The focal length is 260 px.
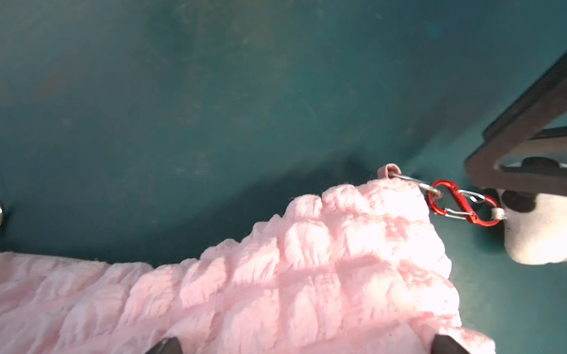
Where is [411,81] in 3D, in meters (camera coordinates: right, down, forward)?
(0.095, -0.065, 0.184)

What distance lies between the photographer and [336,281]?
97mm

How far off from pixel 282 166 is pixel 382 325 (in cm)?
11.2

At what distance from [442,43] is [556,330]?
8.22 inches

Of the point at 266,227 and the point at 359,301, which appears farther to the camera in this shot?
the point at 266,227

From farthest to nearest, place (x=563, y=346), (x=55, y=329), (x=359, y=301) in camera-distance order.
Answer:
(x=563, y=346) → (x=55, y=329) → (x=359, y=301)

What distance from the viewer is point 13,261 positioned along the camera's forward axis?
0.16 m

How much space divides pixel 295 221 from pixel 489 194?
15.1 centimetres

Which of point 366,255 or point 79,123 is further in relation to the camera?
point 79,123

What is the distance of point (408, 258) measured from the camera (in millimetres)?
105

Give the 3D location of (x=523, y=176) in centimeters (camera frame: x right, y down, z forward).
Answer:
(11.0, 0.0, 10.7)

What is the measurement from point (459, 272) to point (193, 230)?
0.596ft

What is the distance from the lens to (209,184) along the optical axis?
0.17m

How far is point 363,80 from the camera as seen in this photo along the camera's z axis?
0.18 m

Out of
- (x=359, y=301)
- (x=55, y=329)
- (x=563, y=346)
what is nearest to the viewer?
(x=359, y=301)

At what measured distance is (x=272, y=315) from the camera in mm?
93

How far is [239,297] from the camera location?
10.4cm

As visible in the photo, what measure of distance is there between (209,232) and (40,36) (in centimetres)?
16.6

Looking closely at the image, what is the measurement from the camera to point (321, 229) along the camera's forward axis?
0.11 meters

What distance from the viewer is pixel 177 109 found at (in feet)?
0.60

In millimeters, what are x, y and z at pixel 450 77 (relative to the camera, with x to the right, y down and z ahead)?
(125, -69, 184)

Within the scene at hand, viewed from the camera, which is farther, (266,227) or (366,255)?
(266,227)

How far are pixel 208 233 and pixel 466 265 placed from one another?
0.18 metres
